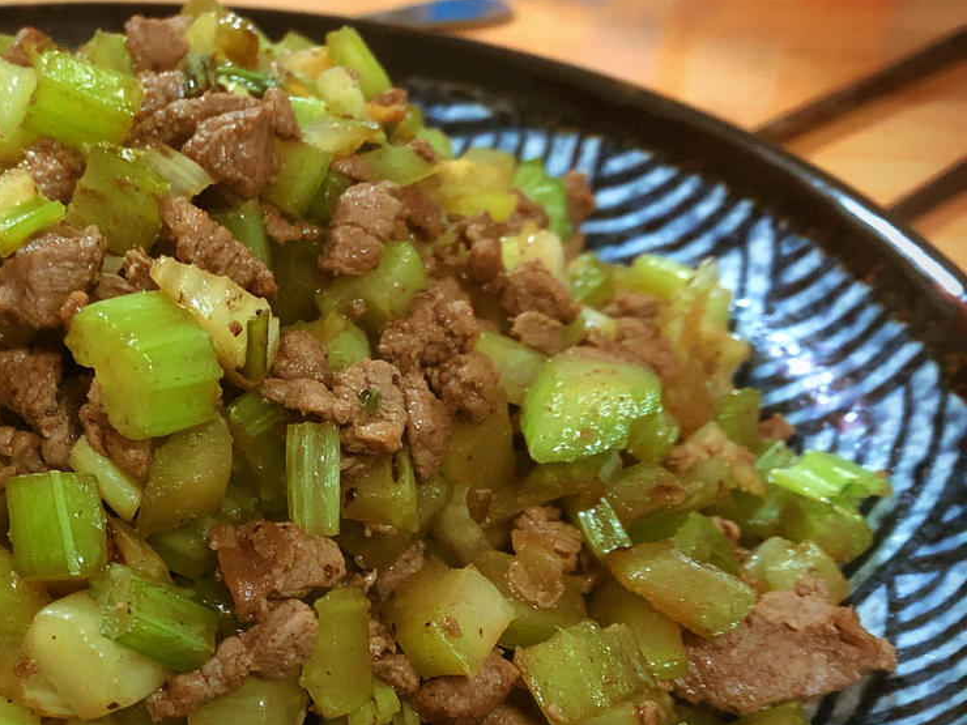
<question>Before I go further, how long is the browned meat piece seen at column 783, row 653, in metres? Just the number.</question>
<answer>0.023</answer>
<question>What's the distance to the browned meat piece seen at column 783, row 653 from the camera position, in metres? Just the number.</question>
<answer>0.200</answer>
